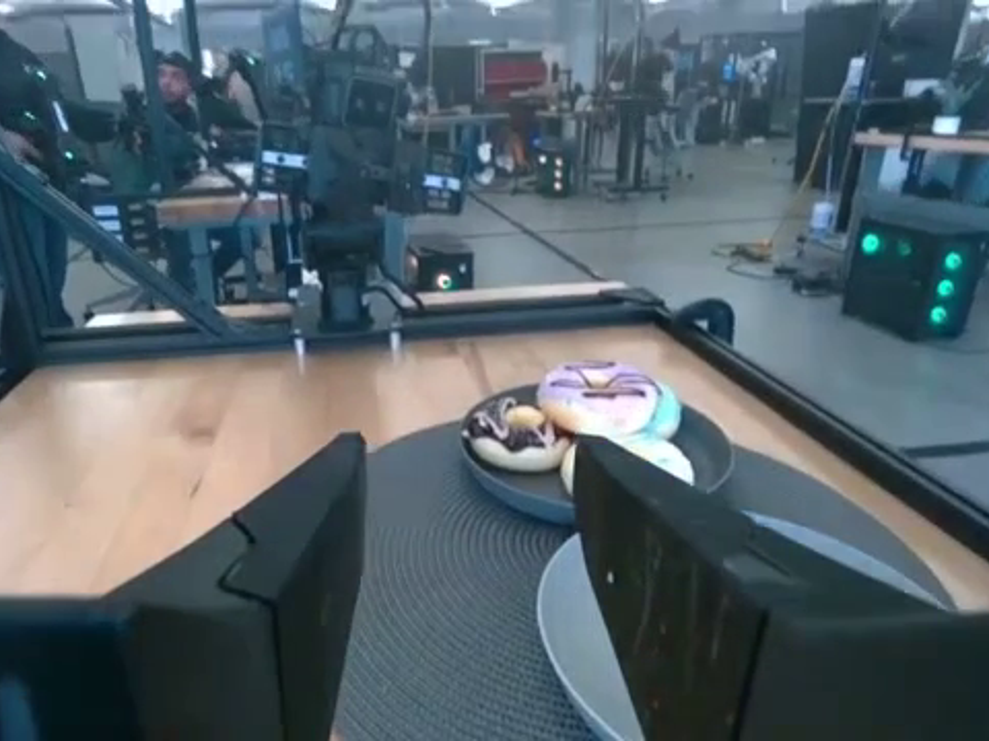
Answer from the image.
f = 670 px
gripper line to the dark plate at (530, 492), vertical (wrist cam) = 16.7cm down
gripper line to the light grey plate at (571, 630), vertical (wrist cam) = 18.4cm down
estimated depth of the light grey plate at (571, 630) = 33.3cm
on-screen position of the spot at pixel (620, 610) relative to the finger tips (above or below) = below
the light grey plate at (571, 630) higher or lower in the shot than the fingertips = lower
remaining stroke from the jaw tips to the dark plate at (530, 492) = 27.3cm
